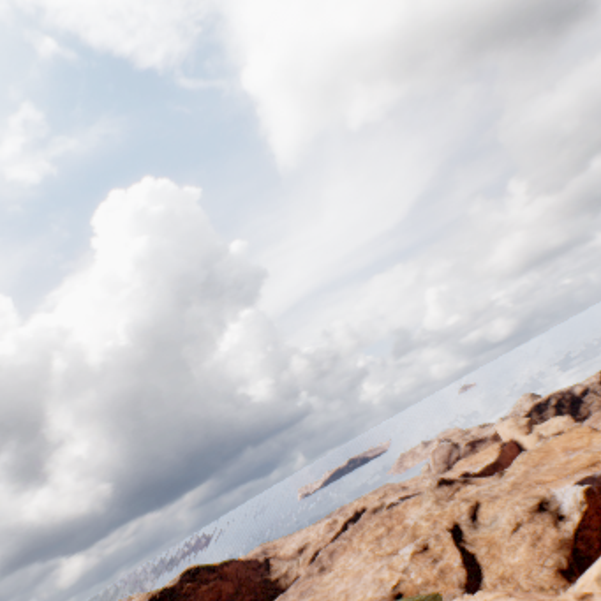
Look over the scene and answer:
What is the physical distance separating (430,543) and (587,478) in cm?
1381

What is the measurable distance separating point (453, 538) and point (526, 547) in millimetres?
8211

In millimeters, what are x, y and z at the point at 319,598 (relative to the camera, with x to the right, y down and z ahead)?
(1468, 28289, 51470)

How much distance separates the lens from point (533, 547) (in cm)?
4249

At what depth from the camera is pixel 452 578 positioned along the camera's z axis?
4383cm

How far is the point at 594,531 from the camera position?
42188 mm

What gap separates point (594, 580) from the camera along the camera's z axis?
30363 mm

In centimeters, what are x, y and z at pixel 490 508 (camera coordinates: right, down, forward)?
(1668, 1933, 5254)

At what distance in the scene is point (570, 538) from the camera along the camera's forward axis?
41643 millimetres

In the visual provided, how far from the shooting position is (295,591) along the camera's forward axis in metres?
58.6

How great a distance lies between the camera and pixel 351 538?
232ft

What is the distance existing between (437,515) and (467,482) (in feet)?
63.0

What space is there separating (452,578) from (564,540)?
8554 millimetres

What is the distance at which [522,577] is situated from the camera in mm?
41318

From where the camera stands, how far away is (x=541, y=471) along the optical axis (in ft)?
192

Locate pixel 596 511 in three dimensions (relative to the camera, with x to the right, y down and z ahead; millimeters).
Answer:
(20752, 15630, 42739)
